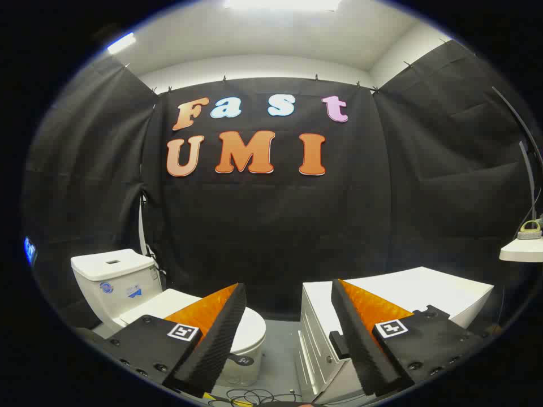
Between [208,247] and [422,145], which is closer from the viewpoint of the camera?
[422,145]

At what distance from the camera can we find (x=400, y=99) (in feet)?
2.896

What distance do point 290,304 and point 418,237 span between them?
1.054 meters

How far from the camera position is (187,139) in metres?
1.236

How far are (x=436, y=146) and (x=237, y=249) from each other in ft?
4.834

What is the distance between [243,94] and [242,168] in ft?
2.422

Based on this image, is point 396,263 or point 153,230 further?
point 153,230

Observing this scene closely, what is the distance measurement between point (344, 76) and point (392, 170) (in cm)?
105.2

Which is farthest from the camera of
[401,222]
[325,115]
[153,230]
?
[153,230]

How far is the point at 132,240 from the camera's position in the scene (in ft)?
3.777

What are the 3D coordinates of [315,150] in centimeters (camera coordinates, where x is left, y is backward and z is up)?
(-27.6, -111.4, 38.9)

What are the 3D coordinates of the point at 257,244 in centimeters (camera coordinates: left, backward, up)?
(9.3, -117.7, -30.4)

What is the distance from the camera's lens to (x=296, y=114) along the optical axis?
1148 millimetres

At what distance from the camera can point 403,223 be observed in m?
0.967

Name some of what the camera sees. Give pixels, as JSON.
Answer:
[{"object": "white toilet", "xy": [117, 282]}, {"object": "small white shelf", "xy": [526, 249]}]

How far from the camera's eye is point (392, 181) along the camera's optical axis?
3.461 feet

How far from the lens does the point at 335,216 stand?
1.105 meters

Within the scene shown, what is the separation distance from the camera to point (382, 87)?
1.020 metres
